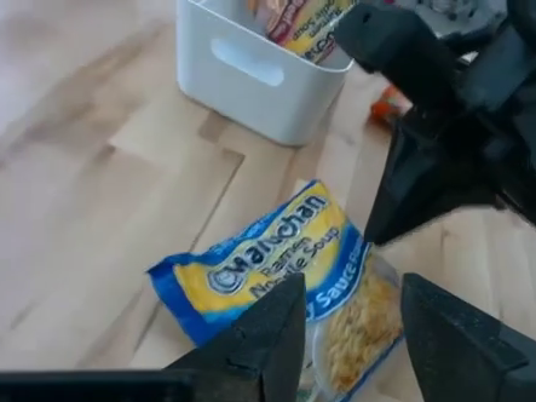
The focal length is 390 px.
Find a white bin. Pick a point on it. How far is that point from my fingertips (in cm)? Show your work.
Where the fingertips would meet: pixel (355, 290), depth ≈ 11.0 cm
White bin: pixel (241, 74), depth ≈ 29.1 cm
Forward = object depth - fingertip depth = 29.1 - 11.0 = 18.1 cm
Right of the fingertips ≈ -6.8 cm
Down from the fingertips ≈ -12.9 cm
Total distance = √(forward² + right² + down²) = √(18.1² + (-6.8)² + (-12.9)²) = 23.2 cm
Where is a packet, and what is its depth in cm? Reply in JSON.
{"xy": [304, 240], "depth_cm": 23.0}
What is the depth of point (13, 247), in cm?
20.4
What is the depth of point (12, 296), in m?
0.190
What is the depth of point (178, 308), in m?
0.189
